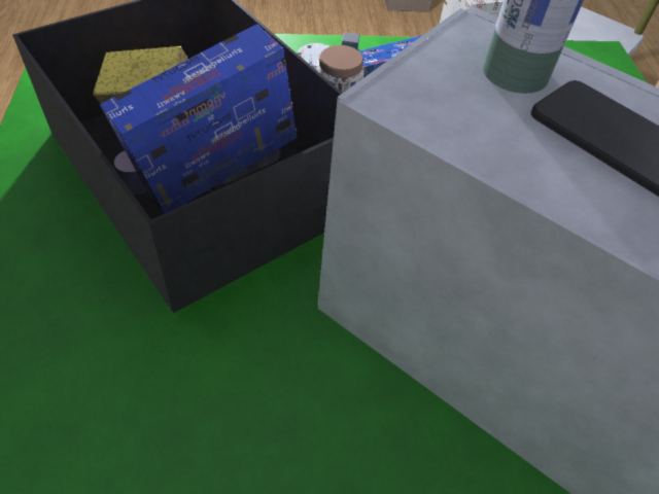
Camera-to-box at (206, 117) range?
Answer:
67.6 centimeters
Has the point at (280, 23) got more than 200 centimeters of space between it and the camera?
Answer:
yes
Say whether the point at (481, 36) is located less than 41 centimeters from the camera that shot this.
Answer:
no
